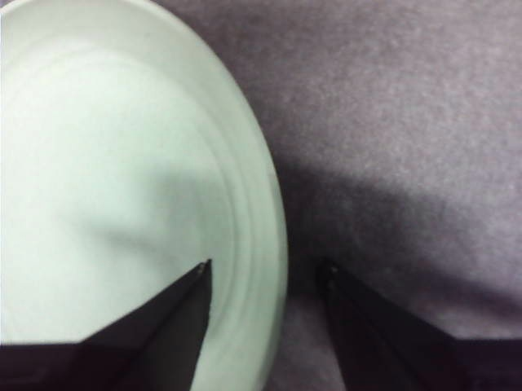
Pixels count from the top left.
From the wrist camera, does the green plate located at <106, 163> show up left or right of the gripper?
Left, I think.
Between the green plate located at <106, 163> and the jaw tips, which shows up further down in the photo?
In the photo, the jaw tips appear further down.
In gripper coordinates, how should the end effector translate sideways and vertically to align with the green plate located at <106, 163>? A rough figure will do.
Move 7 centimetres to the left and 3 centimetres up.
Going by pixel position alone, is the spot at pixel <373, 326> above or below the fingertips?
The spot at pixel <373, 326> appears below the fingertips in the camera image.
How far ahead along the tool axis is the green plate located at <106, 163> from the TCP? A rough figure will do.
About 3 centimetres along the axis.
